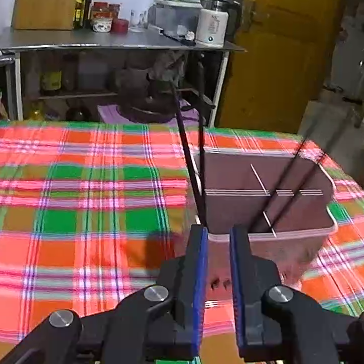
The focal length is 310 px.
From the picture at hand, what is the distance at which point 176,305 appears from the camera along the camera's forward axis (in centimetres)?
8.1

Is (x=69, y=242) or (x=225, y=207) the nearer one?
(x=225, y=207)

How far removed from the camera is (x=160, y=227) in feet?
1.316

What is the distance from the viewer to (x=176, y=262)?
101mm

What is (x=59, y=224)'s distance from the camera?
37.6 cm

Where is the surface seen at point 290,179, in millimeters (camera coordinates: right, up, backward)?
(128, 2, -348)

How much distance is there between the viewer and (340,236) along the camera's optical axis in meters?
0.429

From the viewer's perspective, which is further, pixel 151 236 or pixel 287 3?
pixel 287 3

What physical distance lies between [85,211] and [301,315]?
0.369 m

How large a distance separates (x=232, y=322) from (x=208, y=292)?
4.2 cm

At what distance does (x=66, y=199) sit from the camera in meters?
0.414

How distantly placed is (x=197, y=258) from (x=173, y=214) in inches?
12.66

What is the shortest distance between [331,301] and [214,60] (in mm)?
1490

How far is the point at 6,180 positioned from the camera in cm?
42.3

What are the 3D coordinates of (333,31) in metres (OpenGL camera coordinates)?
(1.673, 1.681, -2.857)

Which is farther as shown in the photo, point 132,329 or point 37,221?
point 37,221

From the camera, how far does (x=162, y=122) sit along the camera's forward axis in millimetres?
1526
